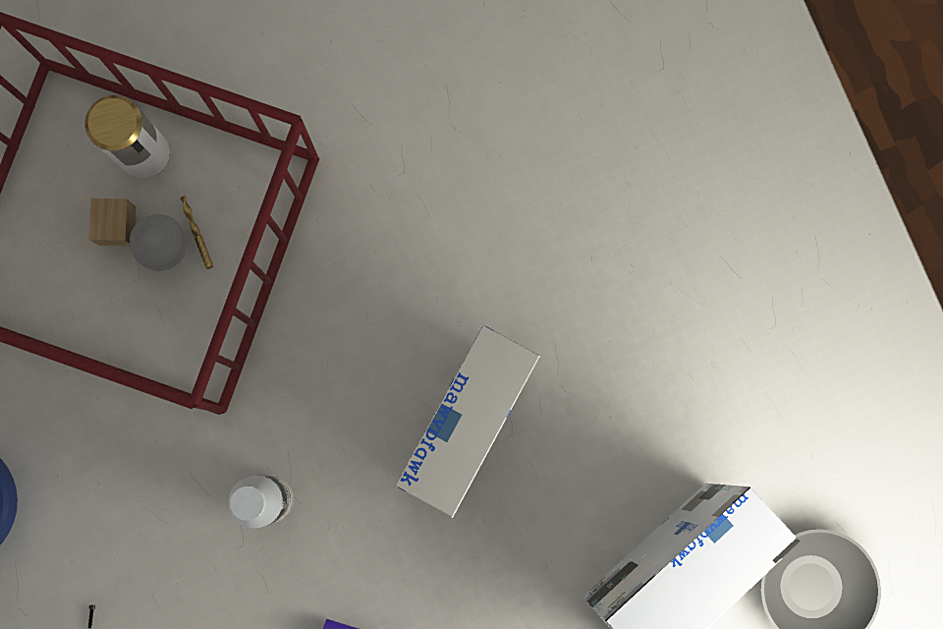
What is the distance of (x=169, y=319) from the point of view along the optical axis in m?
1.382

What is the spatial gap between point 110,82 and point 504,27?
16.07 inches

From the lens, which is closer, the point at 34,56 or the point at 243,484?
the point at 243,484

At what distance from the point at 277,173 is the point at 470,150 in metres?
0.245

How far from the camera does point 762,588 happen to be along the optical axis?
4.332 feet

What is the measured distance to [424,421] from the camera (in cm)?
137.4

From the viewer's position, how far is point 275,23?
1.416 meters

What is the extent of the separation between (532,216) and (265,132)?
0.282 m

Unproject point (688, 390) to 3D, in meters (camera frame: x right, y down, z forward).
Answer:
(0.219, 0.077, 1.381)

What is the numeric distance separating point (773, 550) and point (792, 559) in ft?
0.705

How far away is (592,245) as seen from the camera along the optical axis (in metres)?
1.396

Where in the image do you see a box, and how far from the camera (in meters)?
(693, 562), 1.155 meters

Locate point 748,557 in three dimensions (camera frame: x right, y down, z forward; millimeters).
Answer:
(235, 206, 1156)

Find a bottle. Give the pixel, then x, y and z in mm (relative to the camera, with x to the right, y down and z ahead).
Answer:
(260, 500), at (-187, 165, 1213)

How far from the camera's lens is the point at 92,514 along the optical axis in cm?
136.0

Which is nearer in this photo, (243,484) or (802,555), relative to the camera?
(243,484)

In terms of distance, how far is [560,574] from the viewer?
1.360 m

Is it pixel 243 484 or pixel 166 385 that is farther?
pixel 166 385

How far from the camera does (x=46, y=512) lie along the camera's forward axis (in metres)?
1.359
